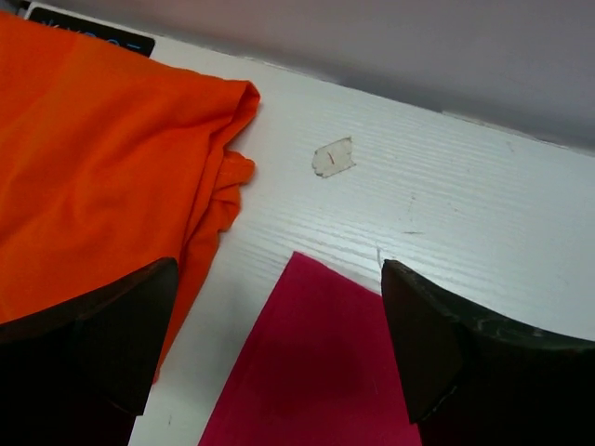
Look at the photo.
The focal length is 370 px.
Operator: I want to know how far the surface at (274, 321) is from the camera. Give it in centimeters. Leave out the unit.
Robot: 22.4
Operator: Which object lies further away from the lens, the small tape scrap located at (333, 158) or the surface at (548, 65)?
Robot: small tape scrap located at (333, 158)
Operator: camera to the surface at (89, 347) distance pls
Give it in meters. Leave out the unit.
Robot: 0.088
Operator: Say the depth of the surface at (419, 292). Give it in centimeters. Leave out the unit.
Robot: 10.5
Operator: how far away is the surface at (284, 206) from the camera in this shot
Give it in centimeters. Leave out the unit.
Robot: 23.6
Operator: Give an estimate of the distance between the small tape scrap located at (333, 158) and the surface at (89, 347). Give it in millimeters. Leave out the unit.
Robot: 183
